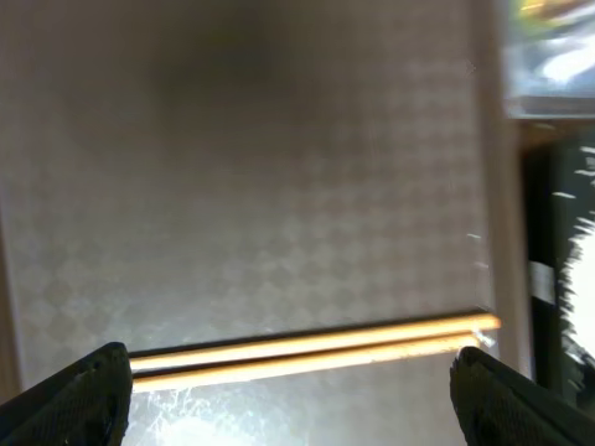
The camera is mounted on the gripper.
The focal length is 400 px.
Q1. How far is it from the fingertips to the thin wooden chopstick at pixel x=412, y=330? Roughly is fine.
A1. roughly 172 millimeters

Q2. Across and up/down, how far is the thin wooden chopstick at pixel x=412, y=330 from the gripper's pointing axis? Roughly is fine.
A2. right 73 millimeters, down 95 millimeters

